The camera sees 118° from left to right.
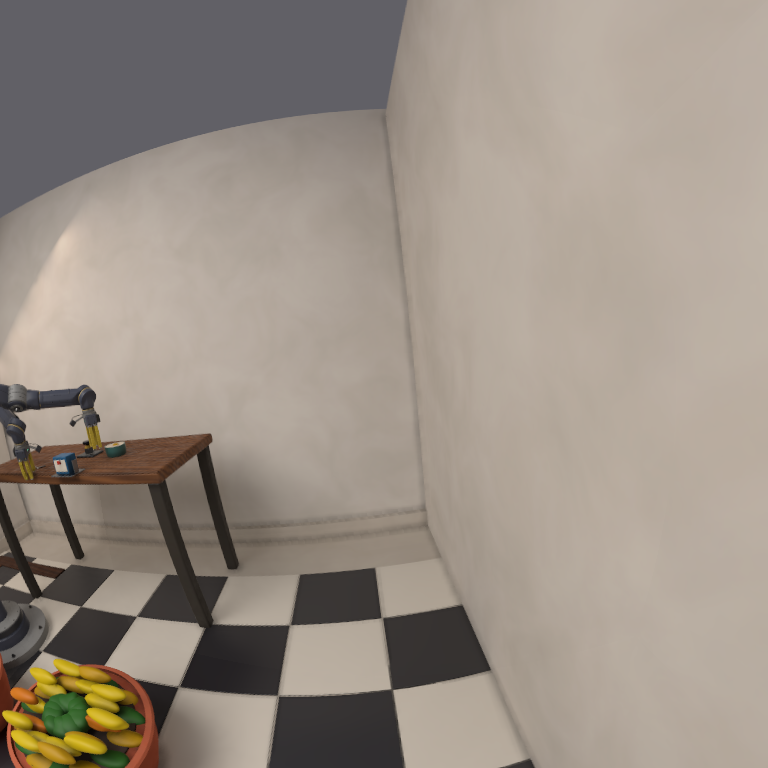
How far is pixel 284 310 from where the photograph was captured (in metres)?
1.973

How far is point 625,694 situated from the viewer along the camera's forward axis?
335 mm

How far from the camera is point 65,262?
1.776 m

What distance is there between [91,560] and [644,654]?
276.3cm

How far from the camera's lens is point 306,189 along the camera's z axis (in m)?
1.897

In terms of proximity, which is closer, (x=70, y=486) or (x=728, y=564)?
(x=728, y=564)

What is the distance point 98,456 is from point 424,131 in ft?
6.510

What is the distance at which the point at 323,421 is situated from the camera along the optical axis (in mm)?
2067

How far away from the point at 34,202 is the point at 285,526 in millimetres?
3055

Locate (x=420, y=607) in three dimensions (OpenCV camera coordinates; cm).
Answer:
(15.8, 96.9, 140.6)

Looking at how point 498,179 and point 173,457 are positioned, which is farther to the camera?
point 173,457

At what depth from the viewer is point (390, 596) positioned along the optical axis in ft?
4.940

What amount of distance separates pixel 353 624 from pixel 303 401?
1200 mm

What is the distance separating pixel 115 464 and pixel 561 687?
5.547 feet

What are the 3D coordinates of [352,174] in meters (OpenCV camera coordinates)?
(-0.182, -1.210, 1.909)

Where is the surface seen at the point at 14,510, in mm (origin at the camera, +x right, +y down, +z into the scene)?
(-2944, 1008, 1782)

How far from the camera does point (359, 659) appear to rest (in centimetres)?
112.4

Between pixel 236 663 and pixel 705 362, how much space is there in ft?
5.365

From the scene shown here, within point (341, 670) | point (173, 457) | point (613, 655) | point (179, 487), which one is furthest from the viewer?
point (179, 487)

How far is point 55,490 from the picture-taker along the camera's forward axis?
161.5 cm

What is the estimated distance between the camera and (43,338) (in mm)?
1818

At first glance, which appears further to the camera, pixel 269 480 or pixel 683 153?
pixel 269 480

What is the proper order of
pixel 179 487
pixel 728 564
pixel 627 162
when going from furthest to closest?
pixel 179 487 > pixel 627 162 > pixel 728 564
